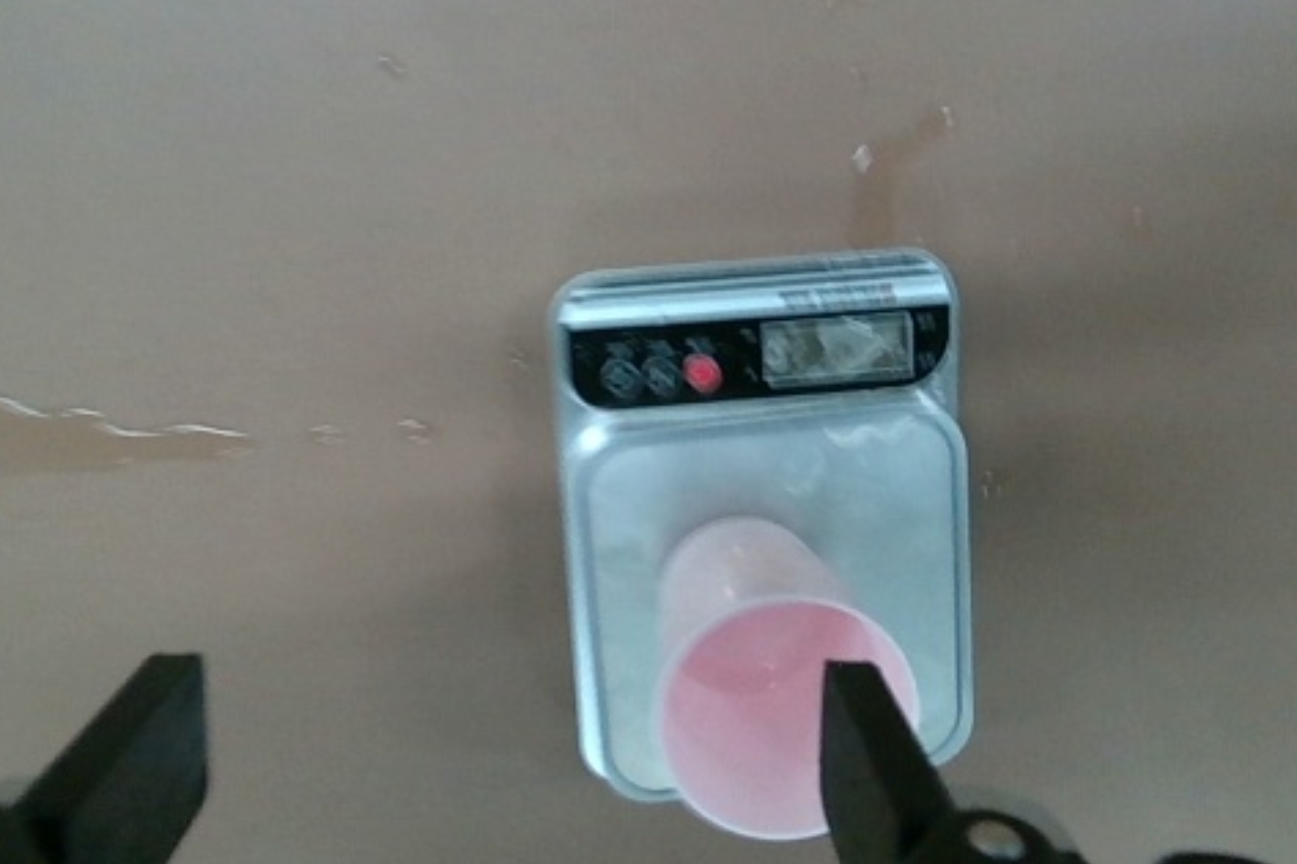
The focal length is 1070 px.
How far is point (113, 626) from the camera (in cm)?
41.3
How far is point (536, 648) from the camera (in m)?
0.424
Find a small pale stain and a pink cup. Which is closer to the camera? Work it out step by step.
Small pale stain: at (1, 434), depth ≈ 39.5 cm
Pink cup: at (744, 772), depth ≈ 32.2 cm
Depths: 32.2 < 39.5
Closer to the camera: pink cup
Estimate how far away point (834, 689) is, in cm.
14.1
